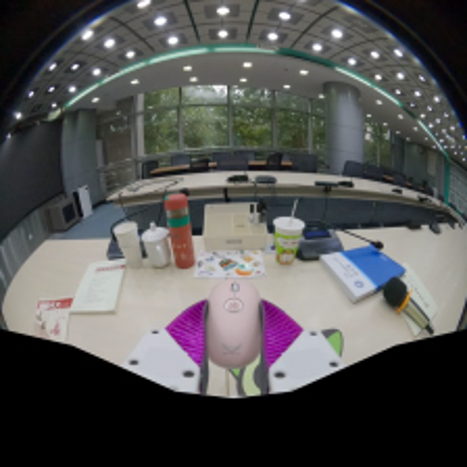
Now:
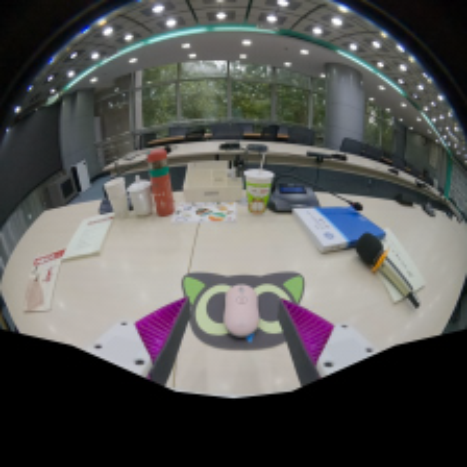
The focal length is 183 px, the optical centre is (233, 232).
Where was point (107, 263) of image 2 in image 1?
[127, 326]
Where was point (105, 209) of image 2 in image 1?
[114, 253]
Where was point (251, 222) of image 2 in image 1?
[280, 274]
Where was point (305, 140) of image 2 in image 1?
[308, 167]
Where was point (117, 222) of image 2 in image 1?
[130, 271]
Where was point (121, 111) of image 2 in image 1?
[123, 136]
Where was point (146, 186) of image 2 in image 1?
[164, 236]
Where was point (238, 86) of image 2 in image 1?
[238, 111]
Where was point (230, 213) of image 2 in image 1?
[257, 265]
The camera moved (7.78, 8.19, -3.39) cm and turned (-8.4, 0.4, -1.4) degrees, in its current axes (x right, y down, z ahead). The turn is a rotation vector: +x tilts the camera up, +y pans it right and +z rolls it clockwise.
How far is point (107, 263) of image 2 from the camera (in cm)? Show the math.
In image 1: (127, 326)
Lens distortion: too large to triangulate
Depth by eye ≈ 39.1 cm
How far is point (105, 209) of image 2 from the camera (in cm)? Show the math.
In image 1: (114, 253)
Lens distortion: too large to triangulate
Depth by eye ≈ 61.4 cm
